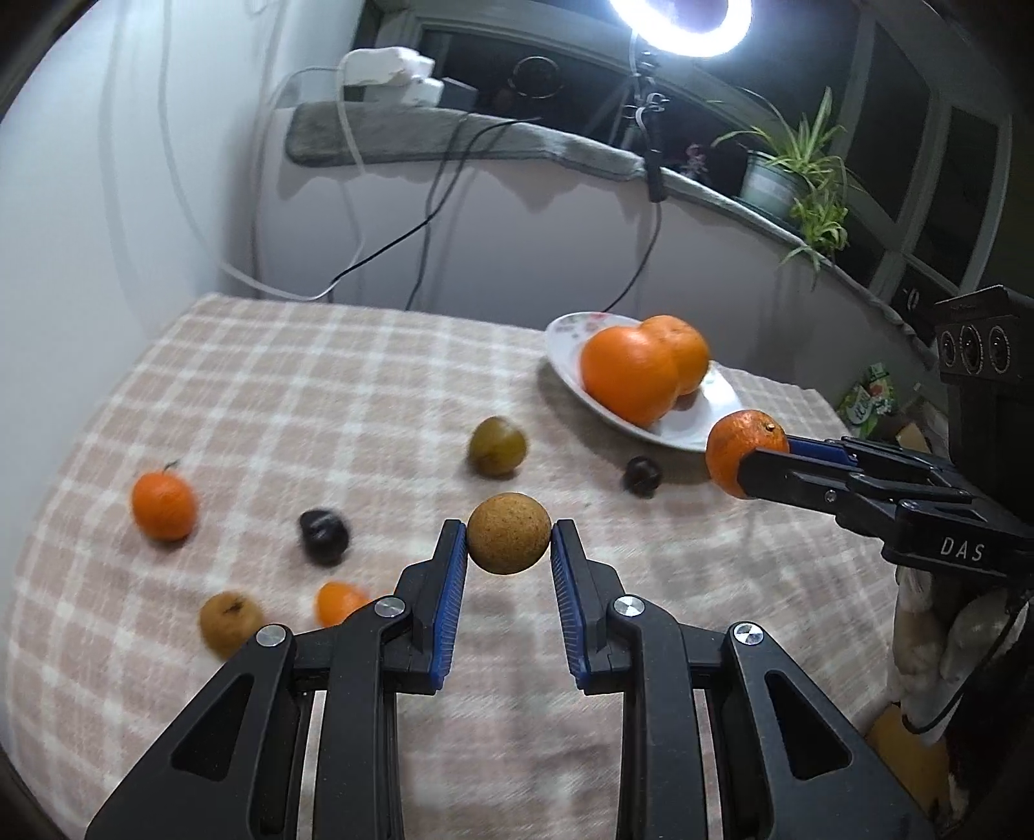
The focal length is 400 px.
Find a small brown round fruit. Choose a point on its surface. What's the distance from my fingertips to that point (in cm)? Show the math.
Where the fingertips would meet: pixel (508, 532), depth ≈ 13.1 cm
Small brown round fruit: pixel (508, 529), depth ≈ 11.1 cm
Forward = object depth - fingertip depth = 11.1 - 13.1 = -2.0 cm
Right of the fingertips ≈ 0.0 cm
Down from the fingertips ≈ -0.6 cm
Distance = √(forward² + right² + down²) = √((-2.0)² + 0.0² + (-0.6)²) = 2.1 cm
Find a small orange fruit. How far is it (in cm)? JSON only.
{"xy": [748, 430], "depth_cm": 13.8}
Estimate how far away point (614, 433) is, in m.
0.284
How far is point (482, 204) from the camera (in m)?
0.423
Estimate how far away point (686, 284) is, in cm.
51.4
